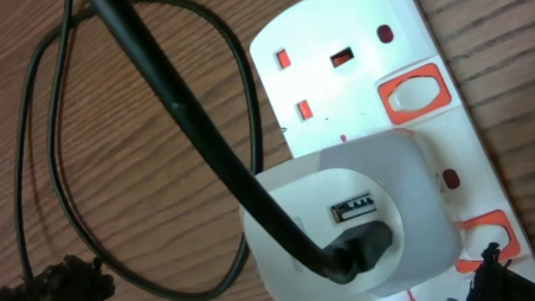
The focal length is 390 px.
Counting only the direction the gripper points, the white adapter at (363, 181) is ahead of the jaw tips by 2 cm.
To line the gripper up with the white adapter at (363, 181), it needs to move 2 cm right.
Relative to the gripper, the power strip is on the right.
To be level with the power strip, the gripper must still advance 6 cm.
